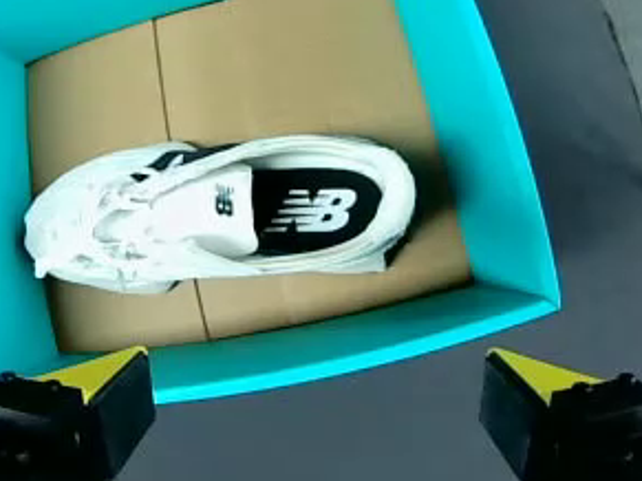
Need the farther of the white logo at <321, 212> and the tongue from the camera. Reply in plain English.
The white logo is farther.
the white shoe, width
Reply in plain English.
Maybe 7.5 centimetres.
